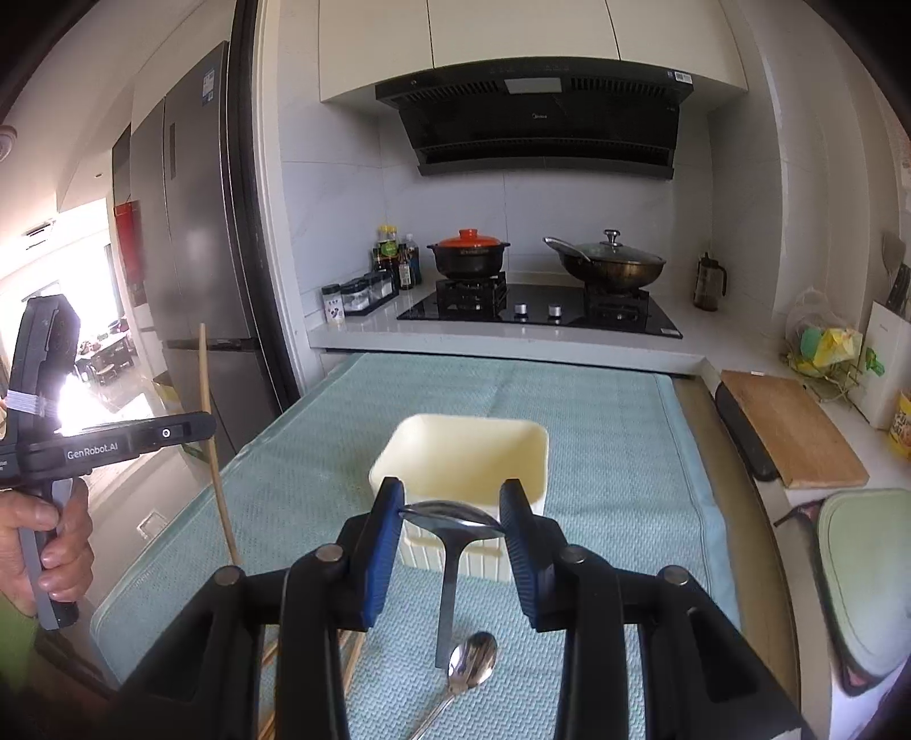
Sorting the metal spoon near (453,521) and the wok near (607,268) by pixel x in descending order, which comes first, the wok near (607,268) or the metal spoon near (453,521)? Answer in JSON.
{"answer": "the wok"}
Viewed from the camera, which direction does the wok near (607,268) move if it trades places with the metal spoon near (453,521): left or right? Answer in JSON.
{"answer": "left"}
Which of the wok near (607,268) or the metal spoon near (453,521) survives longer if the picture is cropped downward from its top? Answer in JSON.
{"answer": "the metal spoon"}
